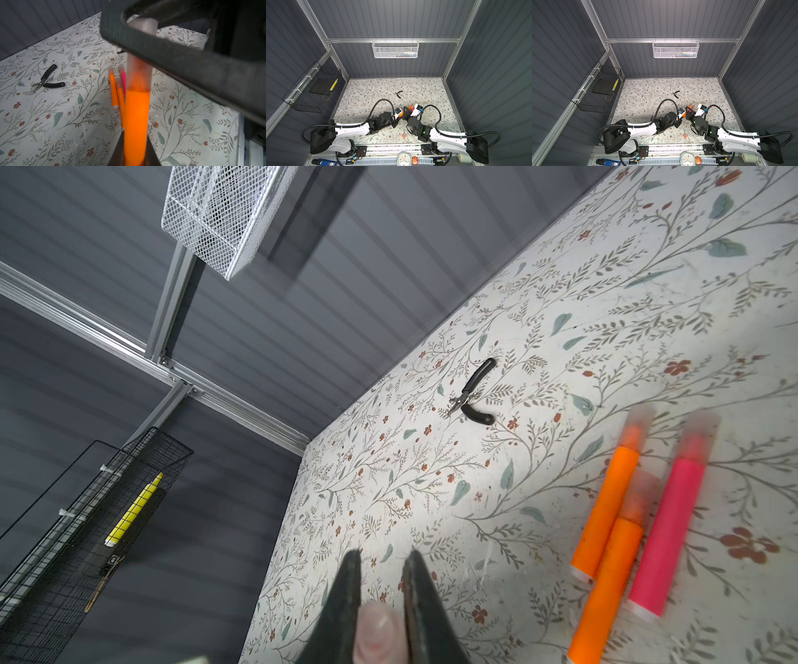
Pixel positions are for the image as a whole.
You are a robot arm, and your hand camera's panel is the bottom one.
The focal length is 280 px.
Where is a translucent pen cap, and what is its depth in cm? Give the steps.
Pixel: (379, 634)
Endpoints: (356, 632), (406, 632)
Span in the image = 406 - 356 = 50 px
True span ≈ 1.1 cm
Distance from the camera = focal length · true span / span in the image = 280 · 1.1 / 50 = 6.2 cm
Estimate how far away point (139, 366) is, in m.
0.719
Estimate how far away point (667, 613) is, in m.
0.166
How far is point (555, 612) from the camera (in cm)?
20.7
